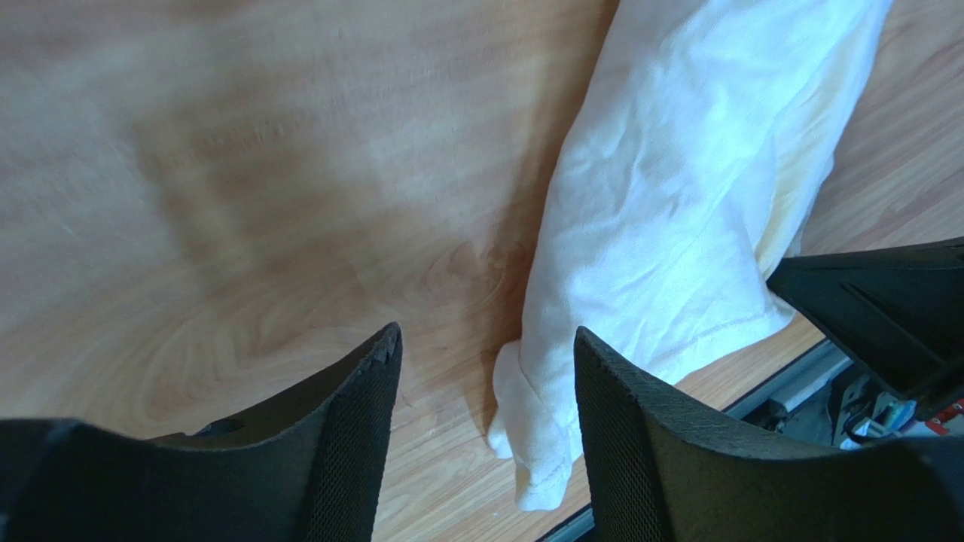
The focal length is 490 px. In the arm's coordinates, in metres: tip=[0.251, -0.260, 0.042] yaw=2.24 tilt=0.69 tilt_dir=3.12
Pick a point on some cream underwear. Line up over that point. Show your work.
Cream underwear: at (679, 203)
Spot straight below the gripper: (449, 303)
Offset right in the image ~ 0.081 m
Offset up in the image ~ 0.033 m
Image right, in the arm's axes = (cos(yaw), sin(yaw)) = (cos(2.24), sin(2.24)) = (-0.620, 0.784)
Image up, in the arm's axes = (-sin(yaw), cos(yaw)) = (-0.784, -0.620)
Move = offset right * image right + offset up * image up = 0.081 * (-0.620, 0.784) + 0.033 * (-0.784, -0.620) = (-0.076, 0.043) m
New position = tip + move = (0.251, -0.260) + (-0.076, 0.043) = (0.175, -0.217) m
Length of the move = sqrt((-0.076)**2 + 0.043**2) = 0.087 m
Lined up before moving (within 0.02 m)? 0.087 >= 0.02, so no
